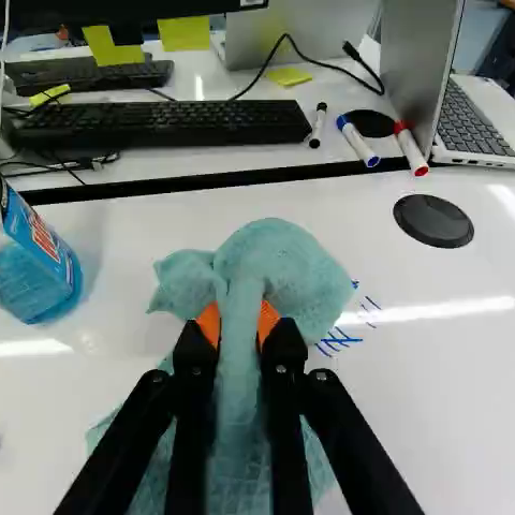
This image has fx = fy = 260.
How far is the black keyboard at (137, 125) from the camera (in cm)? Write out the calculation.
Actual size ≈ 43.2 cm
Opposite edges: (19, 128), (307, 121)
Size in the image = √((307 − 19)² + (128 − 121)²) = 288 px
Depth = focal length × actual size ÷ size in the image = 260 × 43.2 ÷ 288 = 39.0 cm
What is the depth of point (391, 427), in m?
0.193
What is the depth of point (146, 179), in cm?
35.8
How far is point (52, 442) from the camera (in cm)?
18.9
